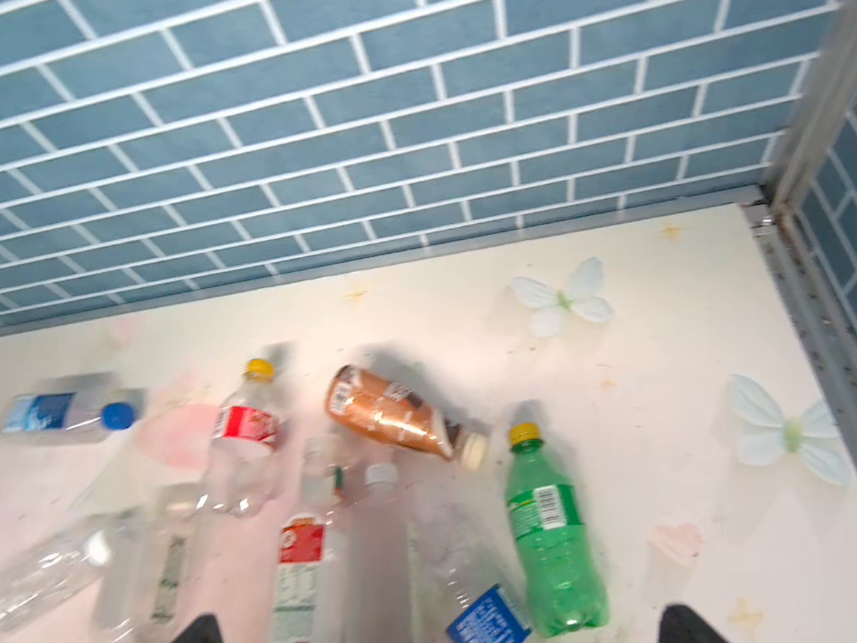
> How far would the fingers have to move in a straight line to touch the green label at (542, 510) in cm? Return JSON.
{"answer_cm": 32.9}
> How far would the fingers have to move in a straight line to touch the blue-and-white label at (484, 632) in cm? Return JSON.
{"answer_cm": 31.7}
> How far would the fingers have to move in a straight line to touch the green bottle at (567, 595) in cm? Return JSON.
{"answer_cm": 32.7}
